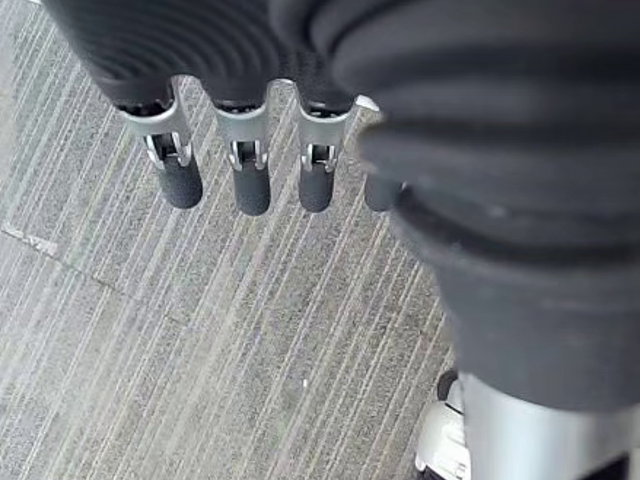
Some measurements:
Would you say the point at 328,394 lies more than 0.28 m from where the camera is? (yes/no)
Yes
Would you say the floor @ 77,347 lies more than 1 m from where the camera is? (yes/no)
No
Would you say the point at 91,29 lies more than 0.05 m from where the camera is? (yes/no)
Yes
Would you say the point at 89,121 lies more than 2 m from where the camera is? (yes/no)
No
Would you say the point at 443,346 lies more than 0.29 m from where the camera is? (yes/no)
Yes
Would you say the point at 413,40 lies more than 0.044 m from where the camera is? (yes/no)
Yes
